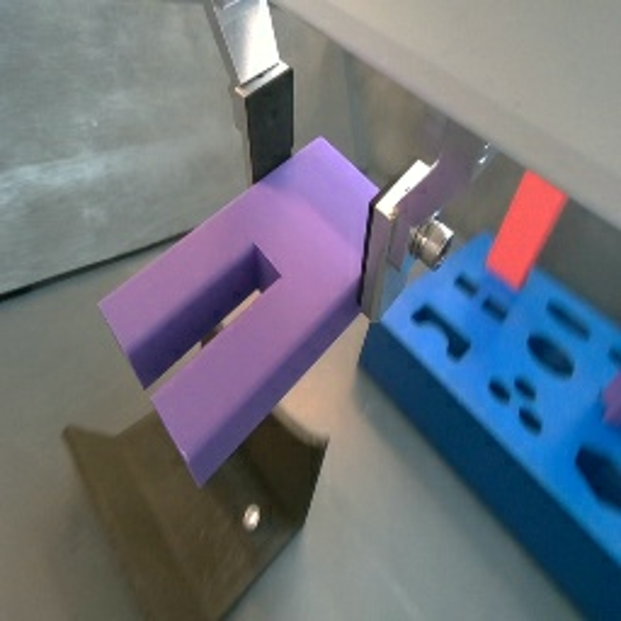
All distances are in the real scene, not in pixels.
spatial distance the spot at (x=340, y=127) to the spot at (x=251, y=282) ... 50.4 cm
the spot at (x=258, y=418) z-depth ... 12.7 cm
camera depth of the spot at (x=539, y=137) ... 6.2 cm
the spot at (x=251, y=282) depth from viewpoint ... 14.9 cm
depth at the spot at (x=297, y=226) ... 14.2 cm
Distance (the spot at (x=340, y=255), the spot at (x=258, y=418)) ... 5.2 cm
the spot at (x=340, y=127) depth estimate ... 60.1 cm
